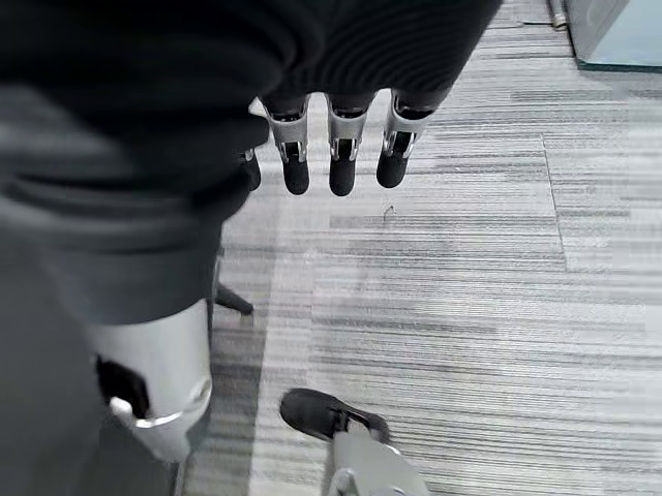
Query: Please tell me the depth of point (123, 352) as seen from the camera.
Result: approx. 71 millimeters
Query: Along the viewing direction, how far away is point (41, 355)?
Result: approx. 177 millimeters
Query: Measured from the camera, is point (23, 27) farther than point (504, 16)? Return a boolean.
Result: false
Query: Along the viewing direction, how far away is point (476, 233)?
Result: approx. 612 millimeters
Query: How far away does point (283, 148) sit from the point where this was shot?
Result: approx. 157 millimeters
